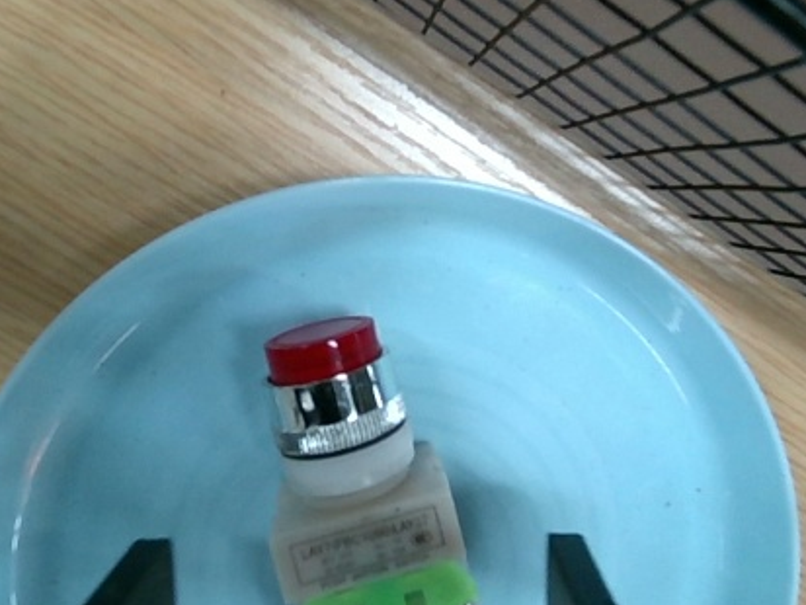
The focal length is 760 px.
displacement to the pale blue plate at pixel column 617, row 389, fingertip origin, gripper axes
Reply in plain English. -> 60 mm right, 34 mm up and 20 mm forward in the hand's frame.
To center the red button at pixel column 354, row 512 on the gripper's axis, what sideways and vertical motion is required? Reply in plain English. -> Just 1 mm left and 16 mm up.
